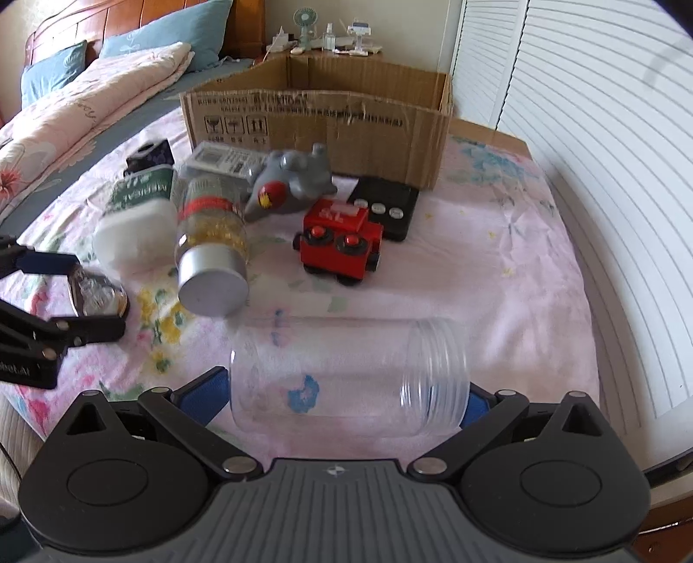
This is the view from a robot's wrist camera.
**Question:** If the robot turns its camera a little to the left, does the pink floral cloth seen at (x=487, y=257) move toward the middle of the view?
**Answer:** No

**Question:** Would cropping away the right half of this picture keep the part of the pink floral cloth seen at (x=487, y=257) in view?
**Answer:** No

